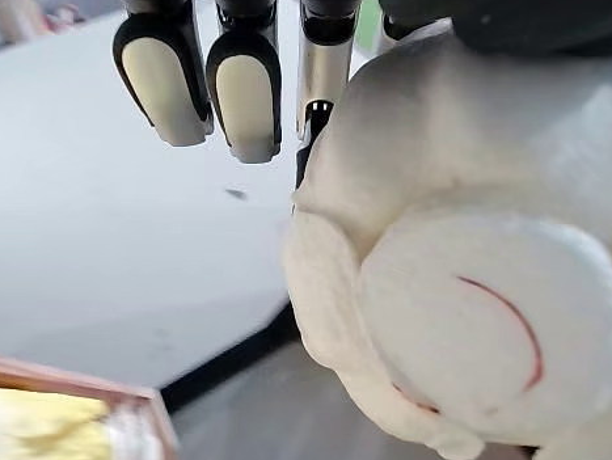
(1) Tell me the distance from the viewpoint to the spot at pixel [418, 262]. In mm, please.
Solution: Around 75 millimeters
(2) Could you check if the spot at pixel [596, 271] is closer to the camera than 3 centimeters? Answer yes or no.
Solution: No
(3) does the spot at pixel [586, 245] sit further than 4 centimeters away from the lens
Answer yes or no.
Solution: Yes
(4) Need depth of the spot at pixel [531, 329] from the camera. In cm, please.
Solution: Around 7.0 centimeters
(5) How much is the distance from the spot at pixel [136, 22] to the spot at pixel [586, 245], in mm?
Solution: Around 100 millimeters
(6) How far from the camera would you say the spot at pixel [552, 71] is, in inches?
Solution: Around 2.5 inches
